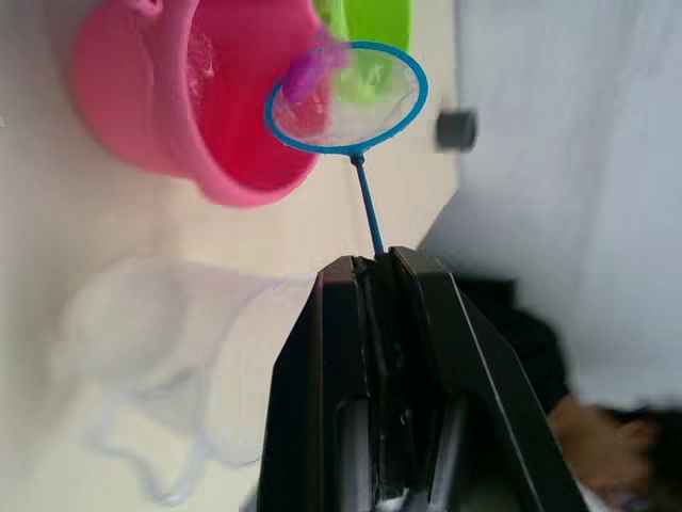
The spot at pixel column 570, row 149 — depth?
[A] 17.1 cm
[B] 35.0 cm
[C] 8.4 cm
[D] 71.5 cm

D

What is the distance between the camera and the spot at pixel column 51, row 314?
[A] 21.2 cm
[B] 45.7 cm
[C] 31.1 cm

A

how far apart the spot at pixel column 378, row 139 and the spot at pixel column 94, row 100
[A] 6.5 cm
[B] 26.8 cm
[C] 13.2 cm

C

